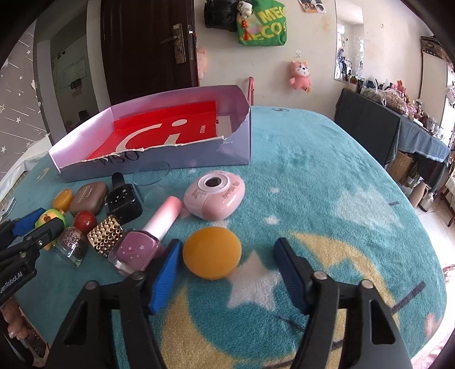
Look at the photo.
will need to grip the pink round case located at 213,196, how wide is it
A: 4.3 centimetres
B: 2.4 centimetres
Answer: A
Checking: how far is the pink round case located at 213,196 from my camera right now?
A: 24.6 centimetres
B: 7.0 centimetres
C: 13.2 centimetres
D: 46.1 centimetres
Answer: C
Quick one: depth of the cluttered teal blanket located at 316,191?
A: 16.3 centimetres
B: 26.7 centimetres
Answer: A
